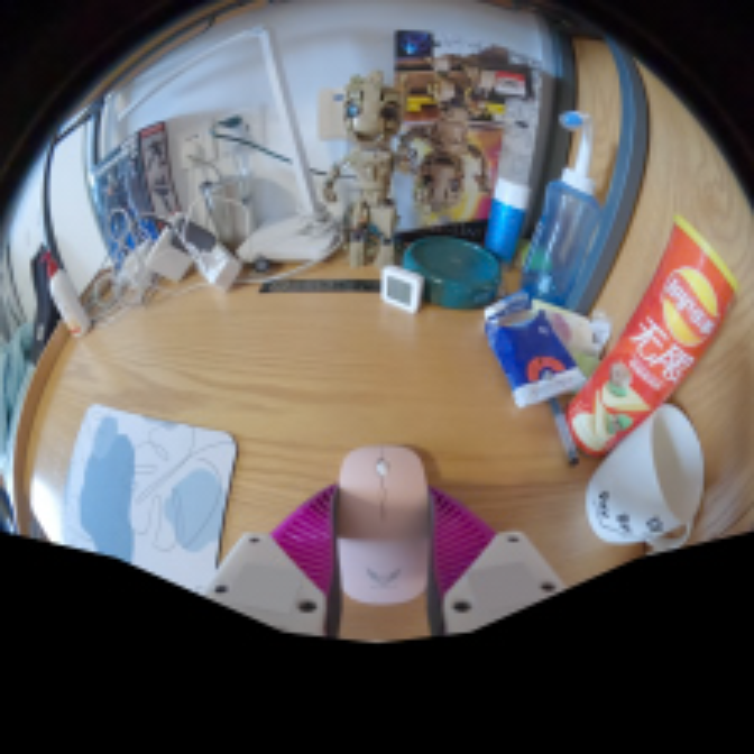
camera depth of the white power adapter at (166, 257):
0.33 meters.
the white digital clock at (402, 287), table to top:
0.04 meters.
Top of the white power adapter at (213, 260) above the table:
0.10 meters.
